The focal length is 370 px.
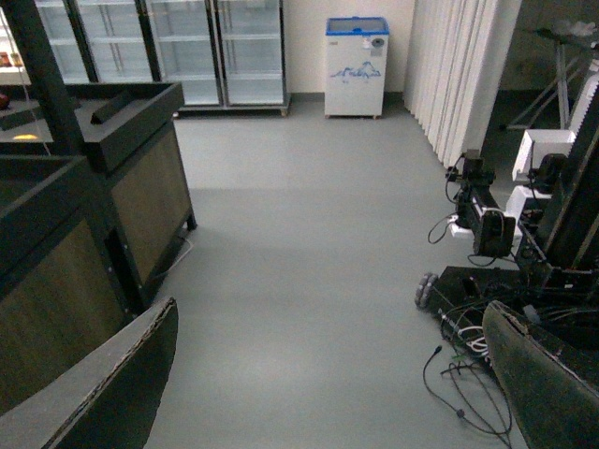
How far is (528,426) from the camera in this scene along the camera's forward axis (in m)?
0.084

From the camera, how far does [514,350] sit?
87 mm

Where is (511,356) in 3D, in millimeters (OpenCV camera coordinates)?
(51, 31, 88)

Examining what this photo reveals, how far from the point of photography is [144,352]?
0.264 feet

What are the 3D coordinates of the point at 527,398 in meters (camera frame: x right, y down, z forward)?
(0.052, 0.038, 0.084)

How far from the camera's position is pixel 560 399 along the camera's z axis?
2.94 inches

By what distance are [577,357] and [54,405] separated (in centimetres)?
10.0

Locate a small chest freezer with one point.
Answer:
[356, 51]

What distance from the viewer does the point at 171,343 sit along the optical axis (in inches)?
3.73

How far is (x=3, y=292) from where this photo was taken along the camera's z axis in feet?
2.368

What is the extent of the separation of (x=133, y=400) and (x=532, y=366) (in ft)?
0.284

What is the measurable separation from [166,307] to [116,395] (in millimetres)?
24

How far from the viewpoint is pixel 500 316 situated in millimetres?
94

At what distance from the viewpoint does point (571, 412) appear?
0.072m
